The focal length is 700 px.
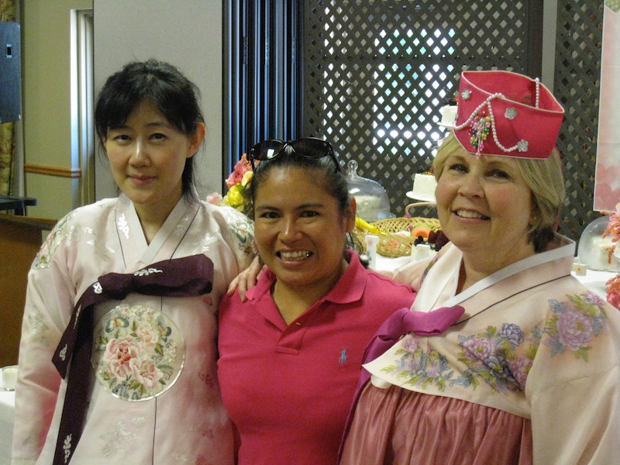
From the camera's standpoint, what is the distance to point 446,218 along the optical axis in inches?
45.1

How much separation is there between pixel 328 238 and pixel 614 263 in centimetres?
191

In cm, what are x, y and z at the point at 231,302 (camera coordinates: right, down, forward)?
(-17, 15, 149)

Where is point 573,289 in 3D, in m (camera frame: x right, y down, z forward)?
(0.41, 0.09, 1.08)

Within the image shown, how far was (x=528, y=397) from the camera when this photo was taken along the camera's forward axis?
3.46ft

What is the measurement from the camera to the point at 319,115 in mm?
4863

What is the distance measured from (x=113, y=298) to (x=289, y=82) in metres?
3.70

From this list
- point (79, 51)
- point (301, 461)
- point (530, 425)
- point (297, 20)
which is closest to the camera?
point (530, 425)

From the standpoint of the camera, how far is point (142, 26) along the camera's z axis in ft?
14.6

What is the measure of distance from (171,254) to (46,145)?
574 centimetres

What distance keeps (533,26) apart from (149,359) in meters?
3.49

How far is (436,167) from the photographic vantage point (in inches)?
47.5

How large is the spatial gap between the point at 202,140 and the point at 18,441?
75cm

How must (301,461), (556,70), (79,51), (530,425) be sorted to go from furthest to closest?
(79,51)
(556,70)
(301,461)
(530,425)

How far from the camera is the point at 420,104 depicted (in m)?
4.52

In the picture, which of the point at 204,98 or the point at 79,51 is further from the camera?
the point at 79,51

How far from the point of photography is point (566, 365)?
1022 mm

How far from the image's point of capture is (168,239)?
1.51 m

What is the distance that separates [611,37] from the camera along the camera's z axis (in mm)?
2910

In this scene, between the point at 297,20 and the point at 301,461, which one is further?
the point at 297,20

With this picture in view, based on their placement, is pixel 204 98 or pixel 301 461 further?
pixel 204 98

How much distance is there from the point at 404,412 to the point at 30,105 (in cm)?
646

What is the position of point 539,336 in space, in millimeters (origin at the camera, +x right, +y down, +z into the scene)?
(344, 157, 1056)
